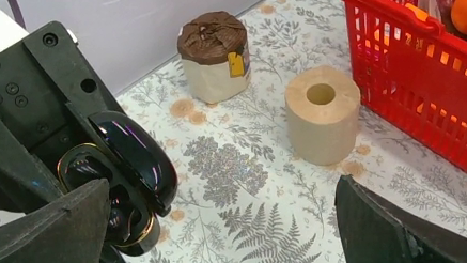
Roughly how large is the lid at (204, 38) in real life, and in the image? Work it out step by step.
Real size ≈ 11.1 cm
Edge pixels: (178, 38), (246, 38)
Apparent size = 246 − 178 = 68 px
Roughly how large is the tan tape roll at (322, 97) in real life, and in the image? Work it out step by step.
Real size ≈ 14.7 cm
Edge pixels: (322, 66), (322, 165)
Apparent size = 165 − 66 = 99 px
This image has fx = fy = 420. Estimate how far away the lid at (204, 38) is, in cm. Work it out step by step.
Distance = focal length × real size / apparent size = 420 × 11.1 / 68 = 68.6 cm
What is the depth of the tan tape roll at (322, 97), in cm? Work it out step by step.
Distance = focal length × real size / apparent size = 420 × 14.7 / 99 = 62.4 cm
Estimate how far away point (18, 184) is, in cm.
19.9
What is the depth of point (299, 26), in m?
0.848
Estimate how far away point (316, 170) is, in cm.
64.6
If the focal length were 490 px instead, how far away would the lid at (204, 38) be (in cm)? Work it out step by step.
Distance = focal length × real size / apparent size = 490 × 11.1 / 68 = 80.0 cm
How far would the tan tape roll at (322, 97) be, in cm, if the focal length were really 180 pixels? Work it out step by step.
Distance = focal length × real size / apparent size = 180 × 14.7 / 99 = 26.7 cm
